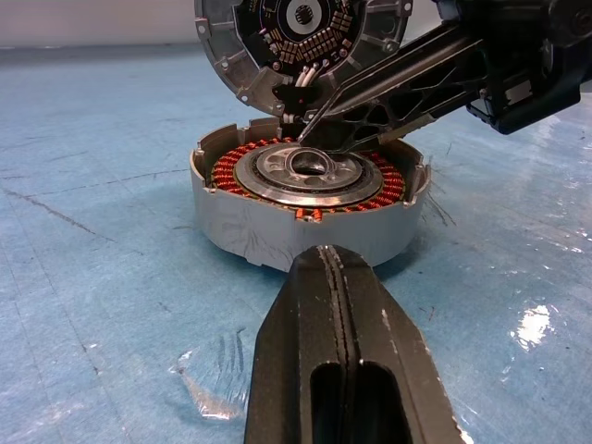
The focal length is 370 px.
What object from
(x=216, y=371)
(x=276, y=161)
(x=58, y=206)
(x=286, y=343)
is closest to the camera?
(x=286, y=343)

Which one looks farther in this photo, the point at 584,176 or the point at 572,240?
the point at 584,176

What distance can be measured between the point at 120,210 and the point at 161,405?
0.338 ft

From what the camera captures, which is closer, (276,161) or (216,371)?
(216,371)

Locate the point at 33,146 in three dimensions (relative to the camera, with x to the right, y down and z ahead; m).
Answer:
(-0.163, -0.049, 0.222)

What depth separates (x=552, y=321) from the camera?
0.416 feet

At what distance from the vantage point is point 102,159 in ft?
0.694

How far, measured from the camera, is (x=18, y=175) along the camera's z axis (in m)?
0.191

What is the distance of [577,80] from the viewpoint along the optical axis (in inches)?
4.83

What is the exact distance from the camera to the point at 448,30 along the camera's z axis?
125mm

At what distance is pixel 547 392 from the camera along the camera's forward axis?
10.4cm

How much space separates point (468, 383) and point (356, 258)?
0.171ft

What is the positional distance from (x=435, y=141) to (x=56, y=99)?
31.0 centimetres

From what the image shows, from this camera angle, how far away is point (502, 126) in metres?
0.134

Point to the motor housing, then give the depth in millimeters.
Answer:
(311,208), 125 millimeters

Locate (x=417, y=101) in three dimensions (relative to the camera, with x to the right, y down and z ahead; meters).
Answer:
(0.044, -0.045, 0.131)

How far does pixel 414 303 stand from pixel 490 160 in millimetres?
160

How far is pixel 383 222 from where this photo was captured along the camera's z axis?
0.121m
